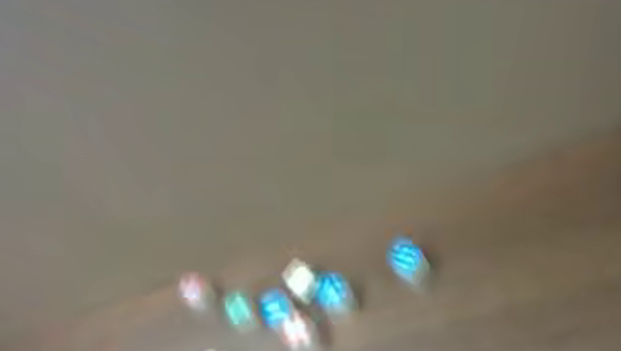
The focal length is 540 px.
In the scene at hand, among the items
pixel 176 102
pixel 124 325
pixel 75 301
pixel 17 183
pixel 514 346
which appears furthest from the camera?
pixel 75 301

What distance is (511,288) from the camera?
1.829 ft

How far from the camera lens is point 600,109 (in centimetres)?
60.1

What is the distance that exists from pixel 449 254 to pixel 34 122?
47.2cm

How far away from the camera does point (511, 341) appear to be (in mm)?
522

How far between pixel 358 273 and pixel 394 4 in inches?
12.77

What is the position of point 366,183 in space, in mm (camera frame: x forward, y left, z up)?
(684, -73, -10)

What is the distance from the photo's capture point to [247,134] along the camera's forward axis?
62.1 cm

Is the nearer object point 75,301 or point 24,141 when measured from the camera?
point 24,141

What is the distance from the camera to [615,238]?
1.750 ft

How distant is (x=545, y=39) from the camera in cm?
53.3

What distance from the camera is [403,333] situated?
58.7 centimetres

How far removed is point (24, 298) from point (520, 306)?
2.326ft

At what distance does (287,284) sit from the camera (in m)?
0.671

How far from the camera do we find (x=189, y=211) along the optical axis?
2.348 feet

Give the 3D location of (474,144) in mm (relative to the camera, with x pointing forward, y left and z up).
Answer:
(639, -200, 38)

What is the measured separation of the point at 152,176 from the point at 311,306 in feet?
0.804

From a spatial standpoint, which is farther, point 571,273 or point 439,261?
point 439,261

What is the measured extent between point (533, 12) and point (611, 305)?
298 millimetres

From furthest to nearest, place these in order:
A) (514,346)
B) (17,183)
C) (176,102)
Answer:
(17,183)
(176,102)
(514,346)

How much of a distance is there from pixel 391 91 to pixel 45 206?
44.2 centimetres

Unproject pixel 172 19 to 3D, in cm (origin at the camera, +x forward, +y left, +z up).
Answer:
(51.5, 12.2, 14.1)

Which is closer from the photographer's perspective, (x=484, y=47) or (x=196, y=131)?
(x=484, y=47)
